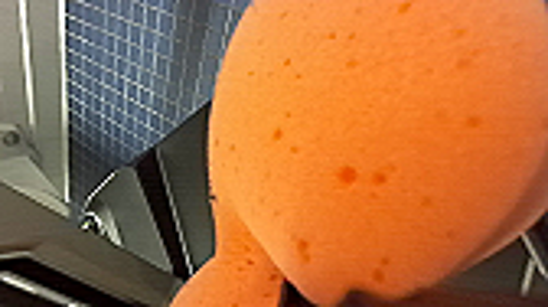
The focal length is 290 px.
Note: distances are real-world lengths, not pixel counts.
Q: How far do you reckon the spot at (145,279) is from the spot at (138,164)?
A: 0.256m
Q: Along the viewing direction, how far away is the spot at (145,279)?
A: 0.250m
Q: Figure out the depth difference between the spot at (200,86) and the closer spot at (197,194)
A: 0.267m
